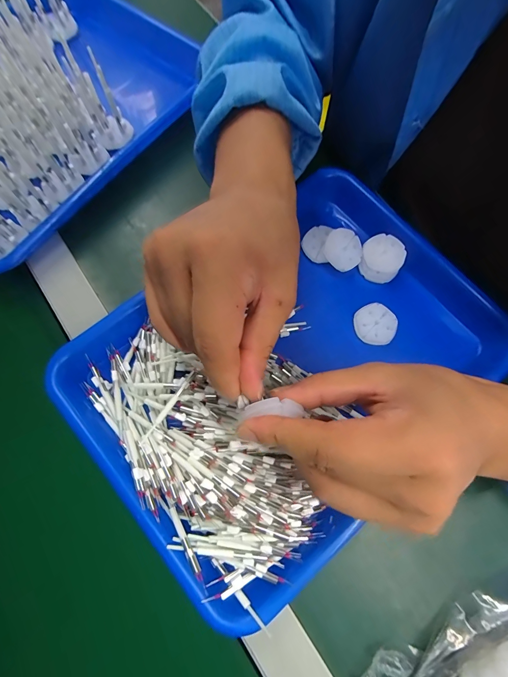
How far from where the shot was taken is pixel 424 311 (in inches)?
11.94

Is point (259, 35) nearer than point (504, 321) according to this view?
Yes

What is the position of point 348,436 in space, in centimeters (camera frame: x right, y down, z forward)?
(4.3, 4.5, 13.6)

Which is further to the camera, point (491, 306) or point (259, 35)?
point (491, 306)

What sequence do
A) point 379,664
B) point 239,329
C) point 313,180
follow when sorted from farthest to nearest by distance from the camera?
1. point 313,180
2. point 379,664
3. point 239,329

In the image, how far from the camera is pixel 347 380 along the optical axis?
174 millimetres

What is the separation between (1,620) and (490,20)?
968 mm

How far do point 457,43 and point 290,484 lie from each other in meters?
0.293

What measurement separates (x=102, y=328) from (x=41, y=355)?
1.066 meters

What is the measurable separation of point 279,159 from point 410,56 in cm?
12.6

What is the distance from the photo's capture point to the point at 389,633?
211mm

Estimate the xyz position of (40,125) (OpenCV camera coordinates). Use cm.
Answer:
(-20.8, -20.5, 32.1)

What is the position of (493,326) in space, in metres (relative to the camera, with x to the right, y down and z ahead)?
(0.213, -0.009, 0.274)

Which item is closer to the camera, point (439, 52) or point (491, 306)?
point (439, 52)

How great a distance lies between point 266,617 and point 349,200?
0.357 m

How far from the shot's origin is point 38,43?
38.1 cm

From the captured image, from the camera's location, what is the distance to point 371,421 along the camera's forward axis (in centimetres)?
13.8

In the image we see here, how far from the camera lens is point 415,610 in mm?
218

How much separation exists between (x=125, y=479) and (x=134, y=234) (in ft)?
0.747

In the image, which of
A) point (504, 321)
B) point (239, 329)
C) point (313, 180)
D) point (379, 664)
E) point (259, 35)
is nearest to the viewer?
point (239, 329)

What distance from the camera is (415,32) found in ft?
0.718

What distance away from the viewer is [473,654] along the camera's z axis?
0.194 meters

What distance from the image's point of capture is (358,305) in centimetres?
31.6
